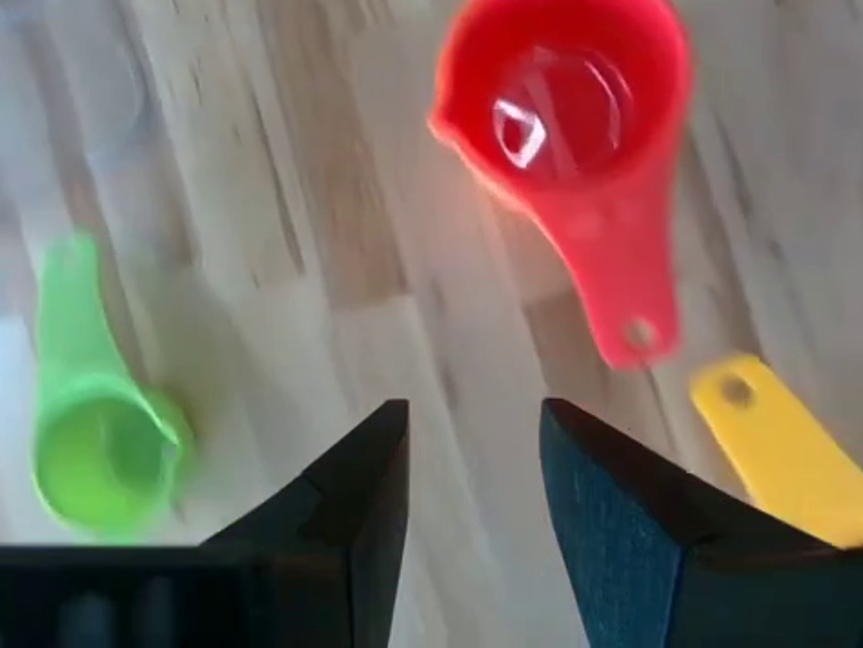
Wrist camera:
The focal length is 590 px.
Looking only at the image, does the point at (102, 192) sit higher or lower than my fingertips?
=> higher
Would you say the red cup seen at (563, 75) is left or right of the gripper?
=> right
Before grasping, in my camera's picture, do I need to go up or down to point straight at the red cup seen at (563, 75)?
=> up
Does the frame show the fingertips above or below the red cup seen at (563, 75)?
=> below
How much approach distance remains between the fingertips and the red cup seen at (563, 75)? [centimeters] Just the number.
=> 16.5
